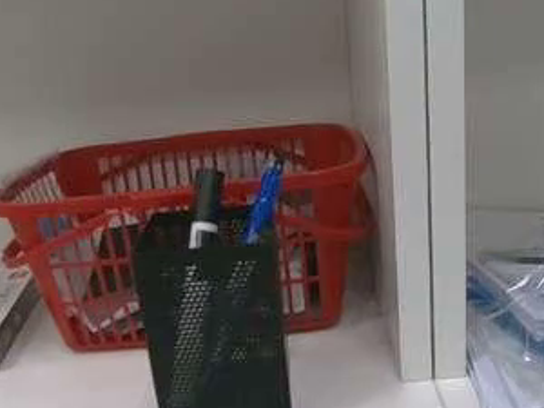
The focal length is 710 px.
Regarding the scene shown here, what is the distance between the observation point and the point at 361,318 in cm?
49.9

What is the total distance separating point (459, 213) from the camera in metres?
0.38

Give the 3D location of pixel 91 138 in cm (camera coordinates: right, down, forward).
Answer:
(-15.3, -5.4, 61.4)

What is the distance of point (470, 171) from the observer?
0.62 meters

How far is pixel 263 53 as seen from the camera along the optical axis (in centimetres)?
59.4

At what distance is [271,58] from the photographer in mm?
595

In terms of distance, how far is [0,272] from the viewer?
0.65 meters

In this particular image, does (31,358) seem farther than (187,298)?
Yes

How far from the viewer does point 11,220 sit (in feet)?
1.49

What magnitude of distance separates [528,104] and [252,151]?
234 mm

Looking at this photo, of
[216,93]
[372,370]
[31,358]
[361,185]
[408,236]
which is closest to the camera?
[408,236]

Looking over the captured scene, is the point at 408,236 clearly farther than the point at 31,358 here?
No

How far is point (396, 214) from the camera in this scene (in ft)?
1.26

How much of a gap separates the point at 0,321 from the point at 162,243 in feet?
0.57

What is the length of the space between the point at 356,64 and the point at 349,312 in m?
0.18

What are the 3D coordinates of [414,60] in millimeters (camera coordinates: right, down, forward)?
(70, -70, 360)

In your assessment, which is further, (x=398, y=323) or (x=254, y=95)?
(x=254, y=95)

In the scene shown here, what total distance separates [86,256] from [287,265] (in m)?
0.13

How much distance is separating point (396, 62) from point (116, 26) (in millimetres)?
303

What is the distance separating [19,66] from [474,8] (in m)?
0.37

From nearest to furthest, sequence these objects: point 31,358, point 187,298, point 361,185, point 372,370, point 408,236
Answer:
point 187,298 < point 408,236 < point 372,370 < point 31,358 < point 361,185

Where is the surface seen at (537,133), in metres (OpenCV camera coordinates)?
(0.226, -0.059, 0.611)

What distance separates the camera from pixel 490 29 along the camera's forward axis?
588 millimetres
